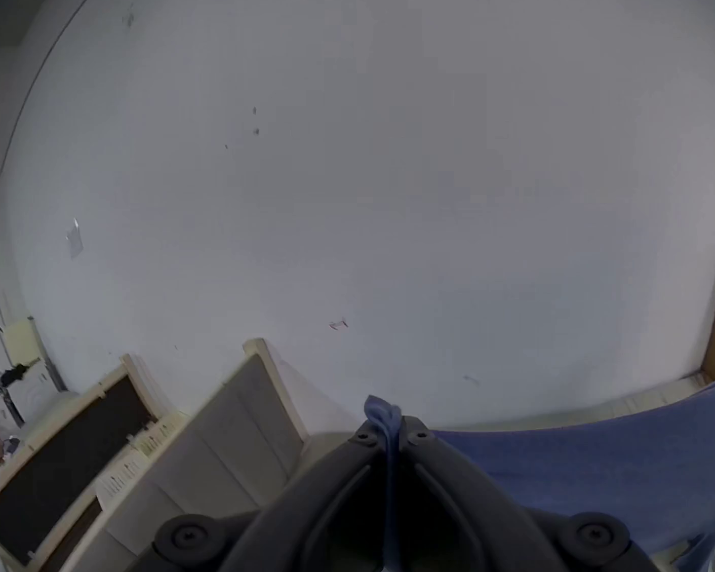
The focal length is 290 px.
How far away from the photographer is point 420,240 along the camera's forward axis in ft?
2.146

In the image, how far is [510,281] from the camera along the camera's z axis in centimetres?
62.3

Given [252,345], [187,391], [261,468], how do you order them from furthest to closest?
[187,391] > [252,345] > [261,468]

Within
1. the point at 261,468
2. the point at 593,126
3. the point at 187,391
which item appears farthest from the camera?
the point at 187,391

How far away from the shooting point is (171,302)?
928 millimetres

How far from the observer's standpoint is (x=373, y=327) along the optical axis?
2.456ft

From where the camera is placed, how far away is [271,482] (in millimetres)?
678

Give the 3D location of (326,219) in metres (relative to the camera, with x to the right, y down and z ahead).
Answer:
(-0.077, -0.163, 0.696)

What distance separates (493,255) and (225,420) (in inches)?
29.89

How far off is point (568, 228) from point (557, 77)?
1.221 ft

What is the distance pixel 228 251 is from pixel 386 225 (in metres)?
0.466

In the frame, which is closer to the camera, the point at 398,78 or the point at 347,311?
the point at 398,78

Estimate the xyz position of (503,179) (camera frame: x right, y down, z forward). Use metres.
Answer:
(0.319, -0.243, 0.561)

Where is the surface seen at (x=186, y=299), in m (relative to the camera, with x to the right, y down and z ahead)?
(-0.598, 0.038, 0.901)

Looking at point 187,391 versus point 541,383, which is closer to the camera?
point 541,383

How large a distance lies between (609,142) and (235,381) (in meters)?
1.117

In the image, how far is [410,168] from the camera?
61.0 cm

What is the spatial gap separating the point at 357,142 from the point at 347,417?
2.620 feet

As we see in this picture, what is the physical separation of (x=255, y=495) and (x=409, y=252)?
2.470 feet

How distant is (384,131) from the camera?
59.7cm

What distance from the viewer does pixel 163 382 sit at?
3.648 feet

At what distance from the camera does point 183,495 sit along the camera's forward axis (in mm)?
424

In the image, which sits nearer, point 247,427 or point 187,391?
point 247,427
